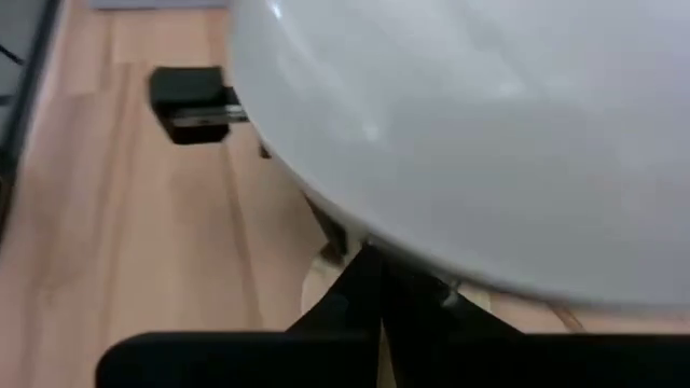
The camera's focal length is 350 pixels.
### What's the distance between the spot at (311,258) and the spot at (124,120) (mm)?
188

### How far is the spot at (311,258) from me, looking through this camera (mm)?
206

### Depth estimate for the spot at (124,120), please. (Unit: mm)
267

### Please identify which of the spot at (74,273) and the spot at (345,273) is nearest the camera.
spot at (345,273)

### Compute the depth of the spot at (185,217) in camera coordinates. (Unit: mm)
219

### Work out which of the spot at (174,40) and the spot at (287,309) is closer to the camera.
spot at (287,309)

